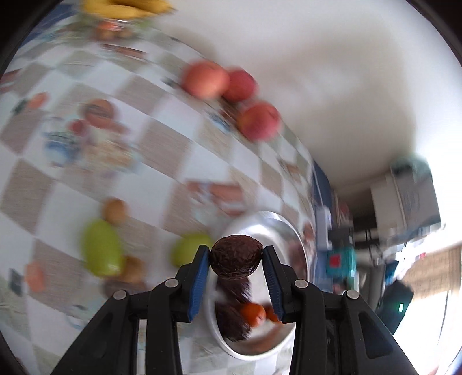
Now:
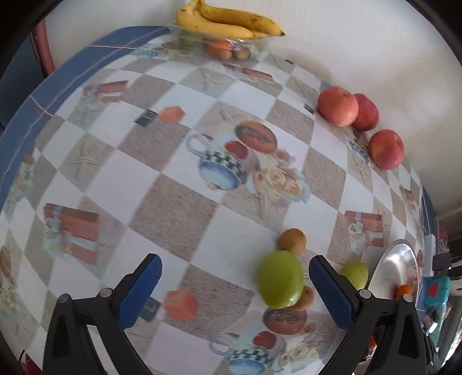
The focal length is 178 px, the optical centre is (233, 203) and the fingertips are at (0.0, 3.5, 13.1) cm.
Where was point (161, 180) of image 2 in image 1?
[18, 163]
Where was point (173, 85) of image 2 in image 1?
[49, 71]
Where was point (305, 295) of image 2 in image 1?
[129, 265]
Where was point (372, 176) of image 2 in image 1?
[236, 147]
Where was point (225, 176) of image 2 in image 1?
[62, 153]
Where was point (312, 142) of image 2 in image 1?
[158, 113]
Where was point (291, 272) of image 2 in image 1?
[102, 241]
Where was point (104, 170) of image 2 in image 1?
out of view
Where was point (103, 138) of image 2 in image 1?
out of view
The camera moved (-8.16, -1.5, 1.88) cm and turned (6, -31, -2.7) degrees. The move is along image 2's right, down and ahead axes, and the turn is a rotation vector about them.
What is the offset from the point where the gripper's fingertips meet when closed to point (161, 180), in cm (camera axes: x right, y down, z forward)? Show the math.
In image 1: (18, 163)
Lens distortion: too large to triangulate
Estimated depth ≈ 16.1 cm
Right of the camera ≈ -6.9 cm
Down from the camera ≈ -2.2 cm
Offset = (right, down, depth) − fingertips = (-6.9, -2.2, 16.1) − (0.0, 3.5, 13.1) = (-6.9, -5.7, 3.0) cm
Between the fingers? no
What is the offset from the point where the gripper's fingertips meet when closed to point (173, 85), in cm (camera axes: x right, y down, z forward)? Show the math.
In image 1: (49, 71)
Lens distortion: too large to triangulate
Estimated depth ≈ 19.6 cm
Right of the camera ≈ -8.3 cm
Down from the camera ≈ -16.2 cm
Offset = (right, down, depth) − fingertips = (-8.3, -16.2, 19.6) − (0.0, 3.5, 13.1) = (-8.3, -19.7, 6.5) cm
Between the fingers? no
